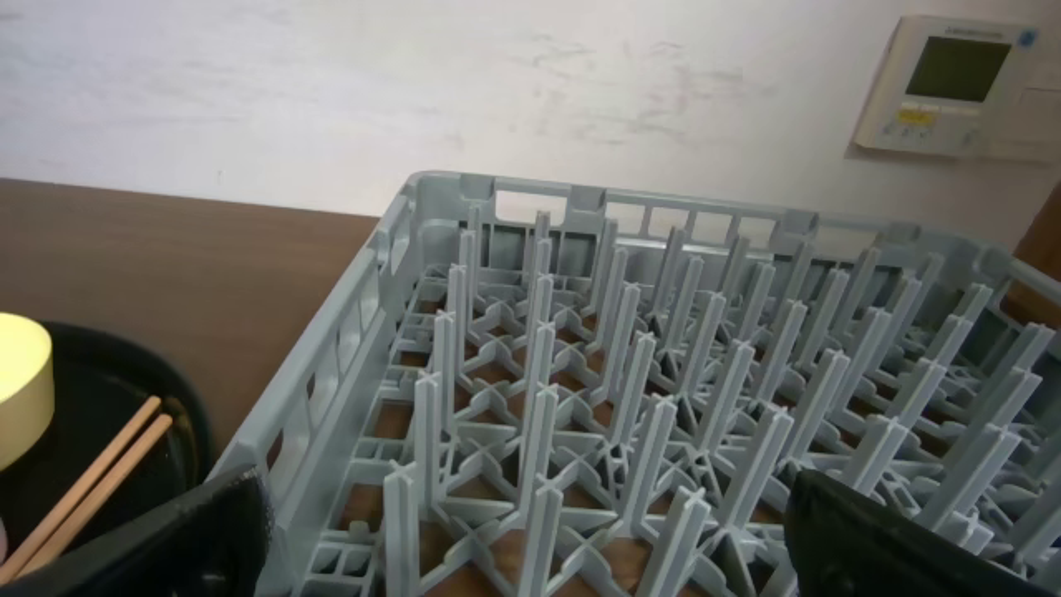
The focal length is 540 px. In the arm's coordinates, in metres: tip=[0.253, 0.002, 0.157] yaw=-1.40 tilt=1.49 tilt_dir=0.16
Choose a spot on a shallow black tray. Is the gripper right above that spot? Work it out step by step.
Shallow black tray: pixel (111, 372)
Where the gripper would land: below the image
Error right in the image ≈ -0.259 m
Error up in the image ≈ 0.212 m
Image right, in the arm's axes = (cos(yaw), sin(yaw)) = (cos(-1.40), sin(-1.40)) = (0.170, -0.985)
Image up, in the arm's axes = (-sin(yaw), cos(yaw)) = (0.985, 0.170)
Move = error right * image right + error up * image up = -0.259 * (0.170, -0.985) + 0.212 * (0.985, 0.170) = (0.165, 0.291) m
Goal = tip + move = (0.253, 0.002) + (0.165, 0.291) = (0.418, 0.293) m
Distance to move = sqrt(0.165^2 + 0.291^2) = 0.335 m
Lined up (within 0.02 m)? 0.335 >= 0.02, so no
